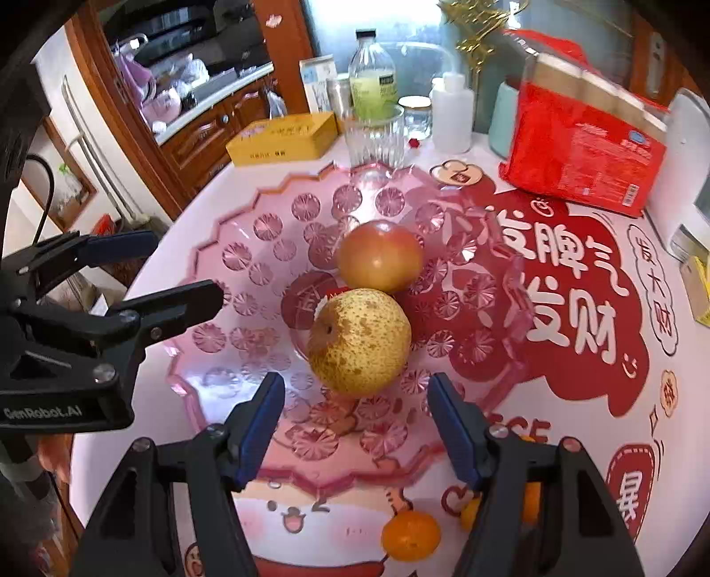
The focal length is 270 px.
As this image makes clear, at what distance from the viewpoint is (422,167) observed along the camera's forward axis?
337 mm

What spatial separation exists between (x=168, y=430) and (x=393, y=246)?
0.275 metres

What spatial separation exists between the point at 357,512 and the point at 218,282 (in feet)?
0.737

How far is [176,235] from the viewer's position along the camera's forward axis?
13.84 inches

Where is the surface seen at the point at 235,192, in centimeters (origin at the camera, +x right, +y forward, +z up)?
(-19.1, 37.4, 17.9)

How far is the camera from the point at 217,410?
0.505 ft

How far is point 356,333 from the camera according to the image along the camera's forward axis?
0.152 m

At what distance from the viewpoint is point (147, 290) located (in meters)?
0.305

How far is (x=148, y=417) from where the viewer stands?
213 millimetres

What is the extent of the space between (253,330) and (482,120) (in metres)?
0.514

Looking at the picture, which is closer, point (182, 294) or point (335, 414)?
point (182, 294)

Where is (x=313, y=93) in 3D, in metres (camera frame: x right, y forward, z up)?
(-0.078, 0.388, 0.394)

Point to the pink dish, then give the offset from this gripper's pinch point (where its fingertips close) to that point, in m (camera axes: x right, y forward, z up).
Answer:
(248, 285), offset (-0.102, 0.111, 0.056)

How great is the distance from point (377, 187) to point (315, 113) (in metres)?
0.281

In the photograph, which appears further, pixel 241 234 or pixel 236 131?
pixel 236 131

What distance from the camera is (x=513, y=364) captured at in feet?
0.428

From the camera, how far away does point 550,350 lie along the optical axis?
0.194 m

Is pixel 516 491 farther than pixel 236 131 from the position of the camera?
No
